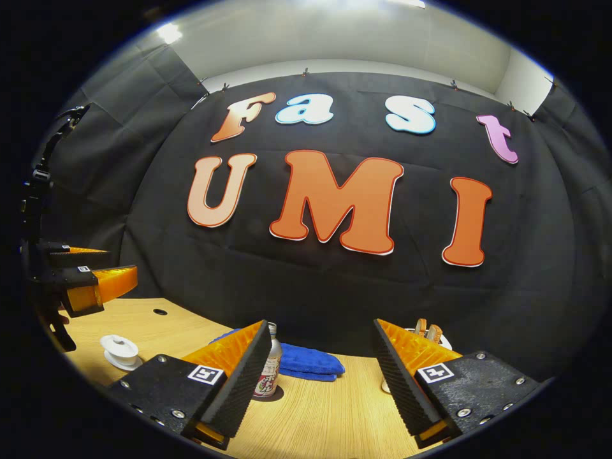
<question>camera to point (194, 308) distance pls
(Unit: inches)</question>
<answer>22.3 inches</answer>
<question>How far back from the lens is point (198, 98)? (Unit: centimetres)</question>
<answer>93.9 centimetres</answer>
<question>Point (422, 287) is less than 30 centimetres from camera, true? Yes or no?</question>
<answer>No</answer>
